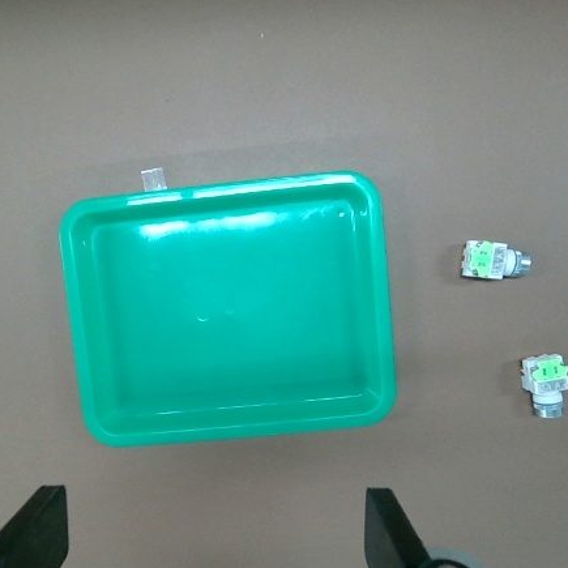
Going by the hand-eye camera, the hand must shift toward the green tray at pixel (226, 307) up.
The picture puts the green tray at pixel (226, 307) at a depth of 0.555 meters.
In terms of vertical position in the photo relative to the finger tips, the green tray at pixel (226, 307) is further up.
